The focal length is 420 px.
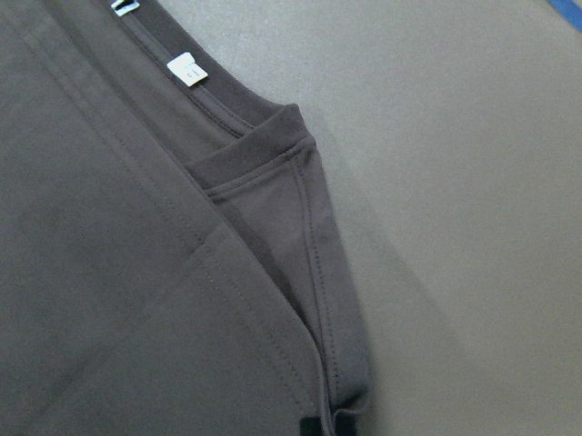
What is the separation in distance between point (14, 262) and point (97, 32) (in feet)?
0.415

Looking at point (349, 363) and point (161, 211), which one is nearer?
point (349, 363)

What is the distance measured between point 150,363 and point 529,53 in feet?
0.769

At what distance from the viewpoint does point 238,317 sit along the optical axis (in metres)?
0.191

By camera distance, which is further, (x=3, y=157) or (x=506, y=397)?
(x=3, y=157)

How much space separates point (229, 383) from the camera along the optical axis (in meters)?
0.185

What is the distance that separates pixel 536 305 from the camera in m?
0.184

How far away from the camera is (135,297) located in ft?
0.646

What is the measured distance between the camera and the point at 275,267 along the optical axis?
194 millimetres

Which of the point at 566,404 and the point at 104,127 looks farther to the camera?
the point at 104,127

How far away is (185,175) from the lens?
8.06 inches

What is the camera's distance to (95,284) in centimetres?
20.0

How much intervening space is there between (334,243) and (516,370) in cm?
9.5

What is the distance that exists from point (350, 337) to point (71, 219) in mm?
145

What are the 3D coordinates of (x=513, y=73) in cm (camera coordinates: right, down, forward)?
(10.8, -7.0, 20.5)

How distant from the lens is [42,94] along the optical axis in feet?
0.722

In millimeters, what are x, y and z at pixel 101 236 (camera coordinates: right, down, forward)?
(-92, 10, 203)

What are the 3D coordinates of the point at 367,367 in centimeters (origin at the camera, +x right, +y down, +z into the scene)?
(3.2, 6.5, 18.0)

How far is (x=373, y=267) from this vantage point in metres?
0.193

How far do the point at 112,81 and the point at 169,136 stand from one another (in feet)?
0.147
